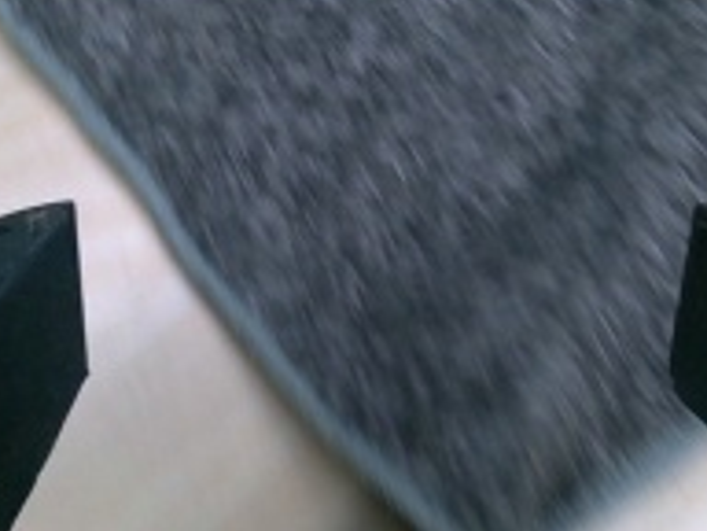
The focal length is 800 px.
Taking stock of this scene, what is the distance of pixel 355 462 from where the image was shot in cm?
16.3

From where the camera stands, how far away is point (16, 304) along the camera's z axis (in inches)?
2.97

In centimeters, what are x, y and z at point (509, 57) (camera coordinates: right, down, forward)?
(4.3, -5.8, 22.0)

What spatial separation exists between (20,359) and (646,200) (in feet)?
0.55

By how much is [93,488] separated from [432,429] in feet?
0.22

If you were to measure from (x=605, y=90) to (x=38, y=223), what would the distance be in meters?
0.17

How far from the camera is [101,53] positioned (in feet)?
0.66

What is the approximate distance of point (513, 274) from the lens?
18.8 centimetres

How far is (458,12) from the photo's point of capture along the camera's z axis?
0.741 feet

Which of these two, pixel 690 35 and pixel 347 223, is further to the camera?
pixel 690 35

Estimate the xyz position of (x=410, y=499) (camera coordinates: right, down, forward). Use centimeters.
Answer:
(1.1, 4.6, 16.1)

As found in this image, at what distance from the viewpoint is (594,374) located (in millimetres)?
179

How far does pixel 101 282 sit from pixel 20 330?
10.0 centimetres

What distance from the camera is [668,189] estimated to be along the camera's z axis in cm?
20.6

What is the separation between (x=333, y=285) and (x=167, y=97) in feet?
0.22

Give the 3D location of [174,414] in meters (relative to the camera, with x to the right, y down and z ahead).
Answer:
(-0.036, 0.030, 0.163)

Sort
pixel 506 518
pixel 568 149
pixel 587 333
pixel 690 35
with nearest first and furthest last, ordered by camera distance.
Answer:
pixel 506 518 → pixel 587 333 → pixel 568 149 → pixel 690 35

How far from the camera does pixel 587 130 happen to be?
0.21 m

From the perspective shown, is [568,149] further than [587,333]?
Yes

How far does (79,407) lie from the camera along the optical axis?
0.16m

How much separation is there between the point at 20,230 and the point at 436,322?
0.368 feet

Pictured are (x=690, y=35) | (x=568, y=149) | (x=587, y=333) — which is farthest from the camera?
(x=690, y=35)

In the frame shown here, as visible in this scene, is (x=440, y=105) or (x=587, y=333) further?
(x=440, y=105)
